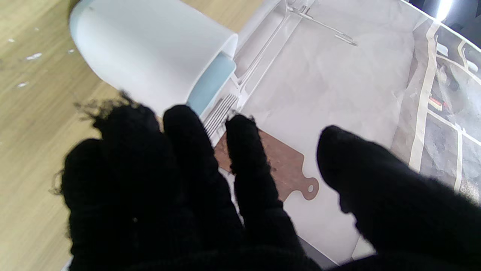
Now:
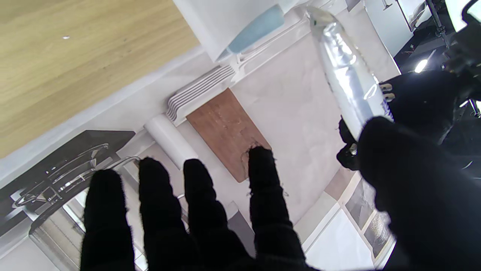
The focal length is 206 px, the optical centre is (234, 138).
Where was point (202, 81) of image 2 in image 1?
[211, 119]
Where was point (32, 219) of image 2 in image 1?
out of view
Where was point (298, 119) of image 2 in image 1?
[320, 114]
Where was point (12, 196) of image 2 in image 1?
out of view
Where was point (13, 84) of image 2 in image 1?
[49, 206]
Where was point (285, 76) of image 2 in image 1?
[289, 77]
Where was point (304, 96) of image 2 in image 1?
[317, 88]
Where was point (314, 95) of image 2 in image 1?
[328, 82]
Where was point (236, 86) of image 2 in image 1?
[245, 109]
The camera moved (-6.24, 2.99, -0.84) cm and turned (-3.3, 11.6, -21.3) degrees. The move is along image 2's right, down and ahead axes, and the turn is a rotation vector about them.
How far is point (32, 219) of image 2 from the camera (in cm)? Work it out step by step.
Same point in image 1: out of view, so can't triangulate
Depth by eye ≈ 44.8 cm
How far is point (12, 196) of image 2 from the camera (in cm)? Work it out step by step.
Same point in image 1: out of view, so can't triangulate
Depth by eye ≈ 43.4 cm
